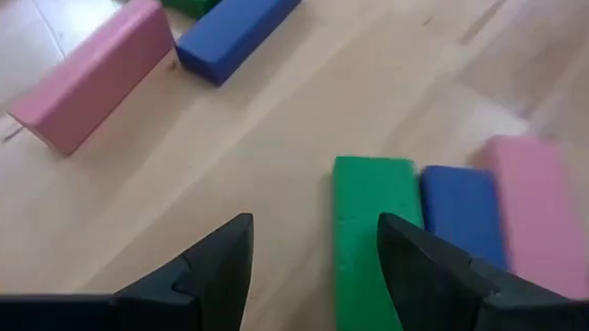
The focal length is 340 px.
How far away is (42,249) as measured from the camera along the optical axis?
0.398 ft

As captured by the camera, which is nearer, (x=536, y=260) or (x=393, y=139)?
(x=536, y=260)

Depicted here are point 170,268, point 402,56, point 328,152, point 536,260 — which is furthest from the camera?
point 402,56

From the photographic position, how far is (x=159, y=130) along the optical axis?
0.145 metres

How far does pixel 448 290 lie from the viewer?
0.069 meters

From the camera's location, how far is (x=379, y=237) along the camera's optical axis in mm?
104

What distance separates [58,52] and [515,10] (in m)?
0.241

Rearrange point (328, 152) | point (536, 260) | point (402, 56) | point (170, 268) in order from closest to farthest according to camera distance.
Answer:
1. point (170, 268)
2. point (536, 260)
3. point (328, 152)
4. point (402, 56)

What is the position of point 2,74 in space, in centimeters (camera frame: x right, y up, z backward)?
(-13.9, 4.3, -15.6)

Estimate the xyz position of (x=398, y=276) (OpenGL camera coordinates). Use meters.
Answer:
(0.028, -0.030, -0.090)

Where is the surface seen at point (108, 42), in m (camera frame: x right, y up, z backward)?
(-0.076, 0.050, -0.135)

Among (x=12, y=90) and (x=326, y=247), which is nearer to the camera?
(x=326, y=247)

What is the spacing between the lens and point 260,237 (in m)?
0.126

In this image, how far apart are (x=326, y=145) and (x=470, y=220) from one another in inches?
2.43

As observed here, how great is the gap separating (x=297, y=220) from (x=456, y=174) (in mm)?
62

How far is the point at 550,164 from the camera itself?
0.418 feet

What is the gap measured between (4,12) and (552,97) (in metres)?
0.280

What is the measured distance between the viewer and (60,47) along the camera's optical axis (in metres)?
0.165

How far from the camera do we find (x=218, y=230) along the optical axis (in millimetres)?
89

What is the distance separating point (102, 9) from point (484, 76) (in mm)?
200

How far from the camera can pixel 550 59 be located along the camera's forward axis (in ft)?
0.557

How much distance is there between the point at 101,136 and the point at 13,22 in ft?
0.305

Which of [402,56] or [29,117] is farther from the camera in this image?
[402,56]
